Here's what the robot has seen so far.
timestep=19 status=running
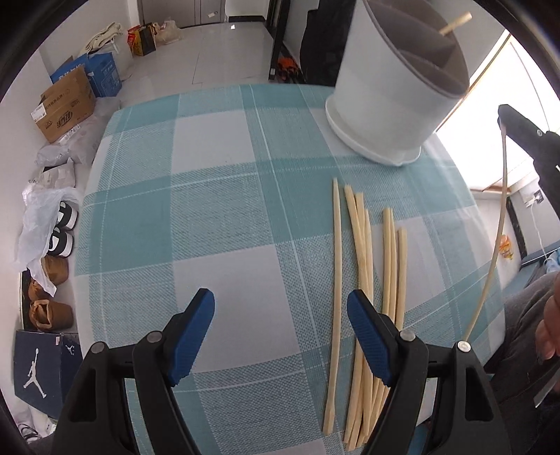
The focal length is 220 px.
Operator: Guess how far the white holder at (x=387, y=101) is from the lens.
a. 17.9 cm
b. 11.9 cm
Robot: b.
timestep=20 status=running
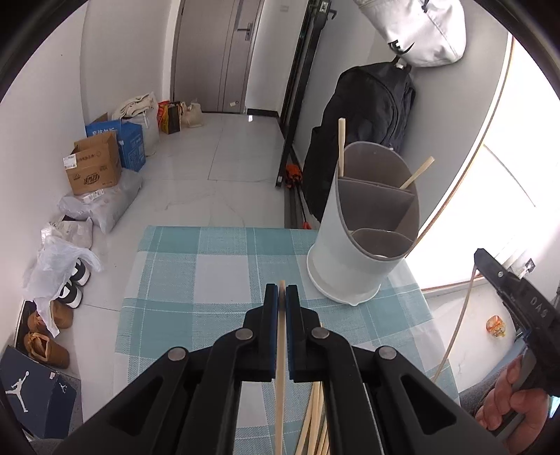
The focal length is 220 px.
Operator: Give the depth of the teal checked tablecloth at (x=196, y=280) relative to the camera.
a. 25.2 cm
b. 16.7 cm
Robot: a.
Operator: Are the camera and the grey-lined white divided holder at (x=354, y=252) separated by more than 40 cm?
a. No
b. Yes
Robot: a.
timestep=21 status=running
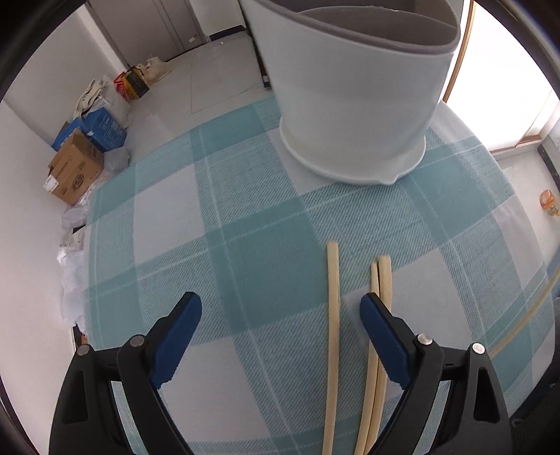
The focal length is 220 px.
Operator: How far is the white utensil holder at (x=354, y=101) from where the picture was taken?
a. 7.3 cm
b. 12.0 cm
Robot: a.
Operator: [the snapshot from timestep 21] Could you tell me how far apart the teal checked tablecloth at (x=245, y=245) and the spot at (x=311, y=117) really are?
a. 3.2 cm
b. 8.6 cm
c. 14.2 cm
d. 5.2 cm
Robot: b.
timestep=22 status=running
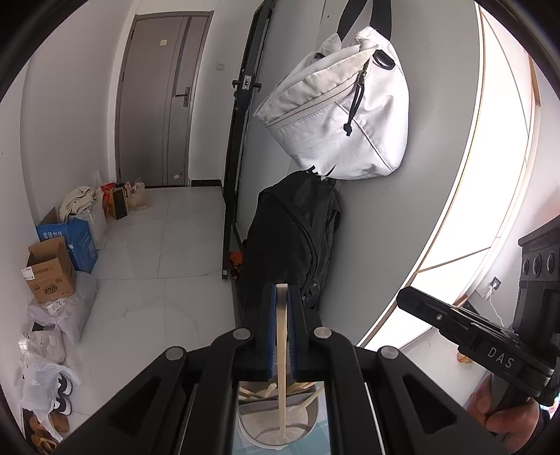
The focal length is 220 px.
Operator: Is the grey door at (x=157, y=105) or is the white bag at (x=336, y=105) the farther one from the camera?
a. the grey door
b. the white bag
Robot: a.
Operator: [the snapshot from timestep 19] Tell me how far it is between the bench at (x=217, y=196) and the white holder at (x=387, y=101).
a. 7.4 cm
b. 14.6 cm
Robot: b.
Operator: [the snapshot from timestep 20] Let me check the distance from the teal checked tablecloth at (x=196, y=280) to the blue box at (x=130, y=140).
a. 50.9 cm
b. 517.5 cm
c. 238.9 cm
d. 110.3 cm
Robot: d.
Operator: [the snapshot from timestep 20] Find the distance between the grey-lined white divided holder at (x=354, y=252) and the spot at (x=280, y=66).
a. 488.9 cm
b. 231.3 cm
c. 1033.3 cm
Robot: b.
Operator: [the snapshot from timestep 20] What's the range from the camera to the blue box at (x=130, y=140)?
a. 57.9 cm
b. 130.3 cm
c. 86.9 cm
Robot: c.
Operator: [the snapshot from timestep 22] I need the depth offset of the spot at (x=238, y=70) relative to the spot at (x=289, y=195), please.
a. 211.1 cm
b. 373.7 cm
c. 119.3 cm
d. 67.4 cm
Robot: c.
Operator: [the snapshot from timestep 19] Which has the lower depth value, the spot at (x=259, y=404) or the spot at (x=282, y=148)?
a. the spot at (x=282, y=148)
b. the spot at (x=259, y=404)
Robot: b.
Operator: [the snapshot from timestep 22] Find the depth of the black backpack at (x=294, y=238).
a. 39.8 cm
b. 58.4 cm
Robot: a.
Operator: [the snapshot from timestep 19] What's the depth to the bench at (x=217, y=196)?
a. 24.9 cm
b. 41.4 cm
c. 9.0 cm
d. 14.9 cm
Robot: d.
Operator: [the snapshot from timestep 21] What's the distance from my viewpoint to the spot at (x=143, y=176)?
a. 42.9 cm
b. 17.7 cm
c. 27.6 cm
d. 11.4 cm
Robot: b.
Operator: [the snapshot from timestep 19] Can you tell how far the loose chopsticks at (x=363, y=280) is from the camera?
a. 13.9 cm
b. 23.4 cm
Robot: a.
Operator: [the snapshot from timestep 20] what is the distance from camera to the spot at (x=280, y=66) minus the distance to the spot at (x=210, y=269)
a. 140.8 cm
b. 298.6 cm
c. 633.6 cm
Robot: a.
